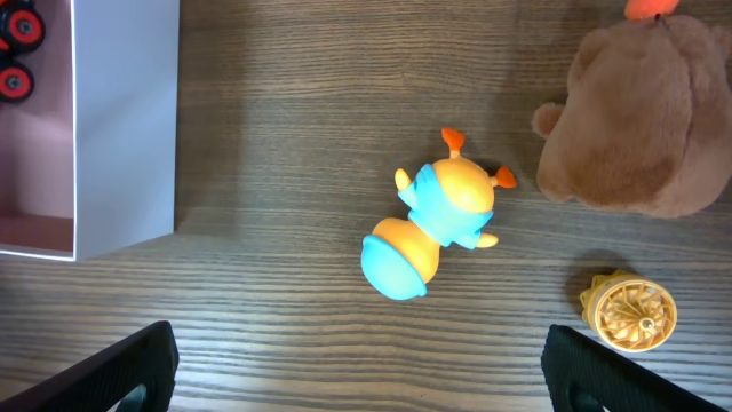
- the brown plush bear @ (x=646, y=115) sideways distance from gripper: 5.3 in right.
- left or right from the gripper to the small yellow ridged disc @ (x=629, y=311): Right.
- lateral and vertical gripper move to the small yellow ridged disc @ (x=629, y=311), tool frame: 6.9 in right, 3.6 in down.
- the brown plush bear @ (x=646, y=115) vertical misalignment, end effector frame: 1.5 in up.
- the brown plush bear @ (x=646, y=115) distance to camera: 6.9 in.
